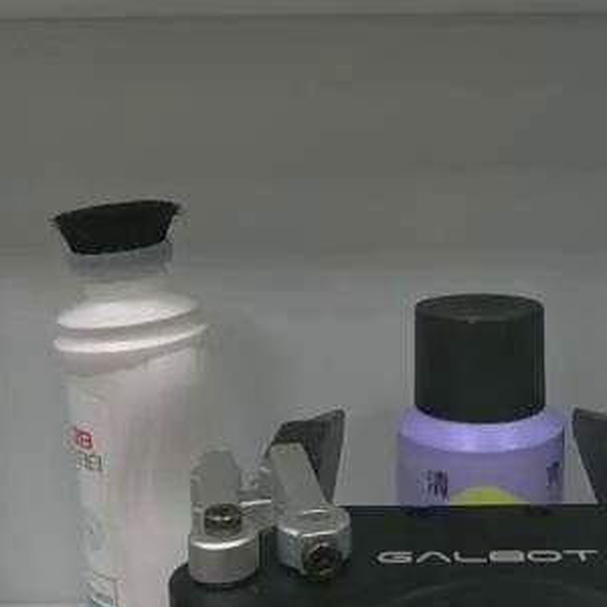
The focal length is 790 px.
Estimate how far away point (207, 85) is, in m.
0.254
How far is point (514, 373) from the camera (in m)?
0.196
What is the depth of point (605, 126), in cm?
26.7
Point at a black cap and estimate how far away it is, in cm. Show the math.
Location: (118, 227)
Edges: (63, 236), (173, 220)
Apparent span = √((173 - 63)² + (236 - 220)²) = 111 px
Actual span ≈ 2.9 cm
Depth = focal length × actual span / apparent span = 790 × 2.9 / 111 = 20.6 cm
